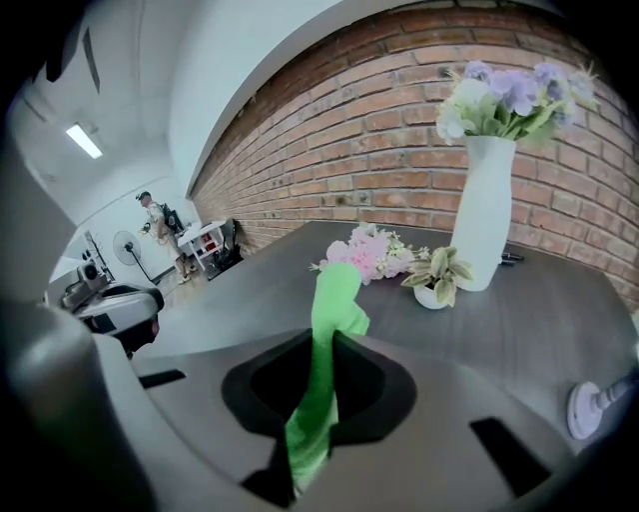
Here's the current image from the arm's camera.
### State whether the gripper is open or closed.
The gripper is closed on something it is holding.

### distance camera the point at (258, 244)
(Unit: centimetres) A rough figure will do. Answer in JSON.
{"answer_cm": 129}

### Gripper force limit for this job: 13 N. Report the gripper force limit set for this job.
13 N

### Depth reading at the point at (377, 280), in centimetres? A rough figure will do. Answer in JSON.
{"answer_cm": 28}

### The point at (242, 278) and the point at (261, 205): which one is nearer to the camera? Answer in JSON.
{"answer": "point at (242, 278)"}

### How far away from the viewer does the cloth at (324, 381) sit, in centimetres? A rough figure will do. Answer in JSON.
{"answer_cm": 10}

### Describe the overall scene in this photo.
A gripper is holding up a green cloth in front of a dark table next to a brick wall. On the table are a tall white vase of purple and white flowers, some pink flowers and a small potted plant. In the background, a person stands in a white room near a fan and a white shelf or desk.

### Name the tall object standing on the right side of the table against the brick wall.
It is a white vase holding flowers.

